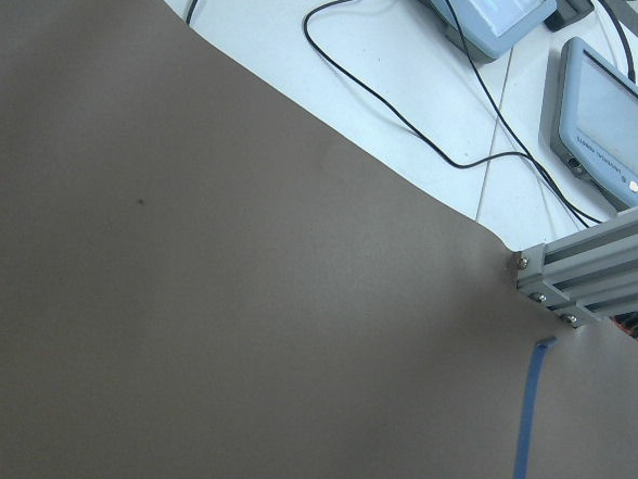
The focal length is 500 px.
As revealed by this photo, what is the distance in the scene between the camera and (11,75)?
24.9 cm

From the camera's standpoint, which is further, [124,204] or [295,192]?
[295,192]

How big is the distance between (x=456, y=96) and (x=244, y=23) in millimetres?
259

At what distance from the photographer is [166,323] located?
0.25 metres

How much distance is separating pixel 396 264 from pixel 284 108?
12.4cm

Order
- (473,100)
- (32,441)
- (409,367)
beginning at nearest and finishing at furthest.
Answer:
(32,441) → (409,367) → (473,100)

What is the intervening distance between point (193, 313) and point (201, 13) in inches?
12.59

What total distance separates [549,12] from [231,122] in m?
0.59

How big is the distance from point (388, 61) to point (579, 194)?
0.987 ft

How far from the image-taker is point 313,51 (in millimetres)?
506

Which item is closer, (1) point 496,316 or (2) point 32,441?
(2) point 32,441

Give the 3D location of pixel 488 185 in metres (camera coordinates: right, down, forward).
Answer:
(0.189, -0.061, 0.565)

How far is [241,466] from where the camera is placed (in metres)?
0.24

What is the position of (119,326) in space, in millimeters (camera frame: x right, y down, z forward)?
(-93, 41, 235)

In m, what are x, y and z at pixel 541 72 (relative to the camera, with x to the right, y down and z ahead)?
(0.307, -0.230, 0.697)

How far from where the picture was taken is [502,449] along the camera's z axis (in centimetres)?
31.7

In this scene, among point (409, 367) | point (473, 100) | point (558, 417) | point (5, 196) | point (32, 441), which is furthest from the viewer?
point (473, 100)

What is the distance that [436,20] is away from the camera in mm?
619

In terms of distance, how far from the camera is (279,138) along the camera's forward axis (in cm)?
31.5

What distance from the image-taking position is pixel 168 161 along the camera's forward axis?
10.81 inches

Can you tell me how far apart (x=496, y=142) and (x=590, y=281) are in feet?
0.98

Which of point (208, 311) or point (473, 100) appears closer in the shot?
point (208, 311)

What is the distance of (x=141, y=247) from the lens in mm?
252
